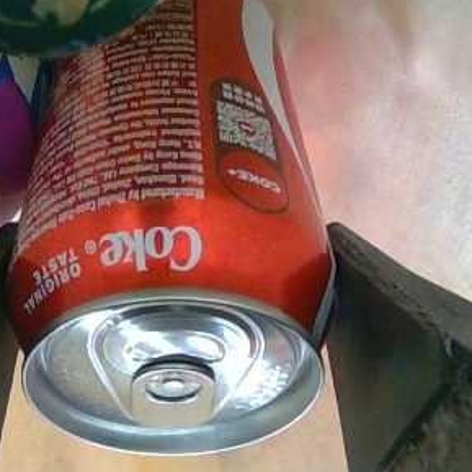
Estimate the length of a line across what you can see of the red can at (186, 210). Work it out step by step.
True size ≈ 5.7 cm
Edge pixels: (18, 241), (312, 187)
Apparent size = √((312 − 18)² + (241 − 187)²) = 299 px
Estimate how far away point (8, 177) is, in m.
0.143
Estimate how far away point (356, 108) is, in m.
0.199
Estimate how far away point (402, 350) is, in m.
0.097
